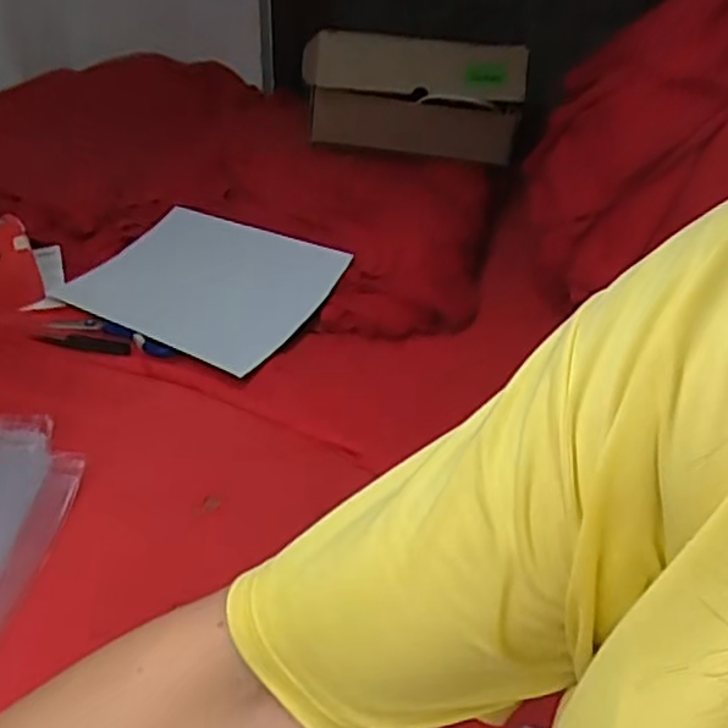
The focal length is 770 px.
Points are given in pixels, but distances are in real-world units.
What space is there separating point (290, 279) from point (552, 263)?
291mm

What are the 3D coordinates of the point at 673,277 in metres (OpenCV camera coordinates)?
(0.091, -0.025, 0.224)

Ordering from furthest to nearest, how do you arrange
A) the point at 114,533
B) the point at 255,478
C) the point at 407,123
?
the point at 407,123 → the point at 255,478 → the point at 114,533

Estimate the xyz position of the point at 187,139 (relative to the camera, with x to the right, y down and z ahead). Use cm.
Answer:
(-23.1, -29.3, 100.0)

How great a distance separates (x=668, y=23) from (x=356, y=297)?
394 mm

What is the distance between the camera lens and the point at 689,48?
691 millimetres

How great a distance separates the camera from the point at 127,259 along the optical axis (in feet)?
2.796

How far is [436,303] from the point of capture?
82.2 centimetres

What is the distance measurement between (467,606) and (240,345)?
72.1 cm

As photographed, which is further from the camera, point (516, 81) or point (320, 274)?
point (516, 81)

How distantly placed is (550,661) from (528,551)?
0.060 meters

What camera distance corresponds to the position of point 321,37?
877 mm

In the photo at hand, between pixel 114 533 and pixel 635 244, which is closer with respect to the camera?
pixel 114 533

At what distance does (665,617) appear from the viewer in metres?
0.202

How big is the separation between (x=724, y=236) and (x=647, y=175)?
53.6 cm

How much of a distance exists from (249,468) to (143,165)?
613 millimetres

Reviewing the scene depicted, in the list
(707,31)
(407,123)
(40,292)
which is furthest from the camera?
(407,123)

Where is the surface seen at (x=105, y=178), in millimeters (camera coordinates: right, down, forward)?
(-365, -262, 1082)

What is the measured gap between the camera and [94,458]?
600mm

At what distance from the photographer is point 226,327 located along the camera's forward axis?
3.022 ft

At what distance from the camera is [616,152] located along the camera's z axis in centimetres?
72.0

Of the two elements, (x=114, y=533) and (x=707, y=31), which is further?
(x=707, y=31)

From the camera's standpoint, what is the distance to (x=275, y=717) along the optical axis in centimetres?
29.9
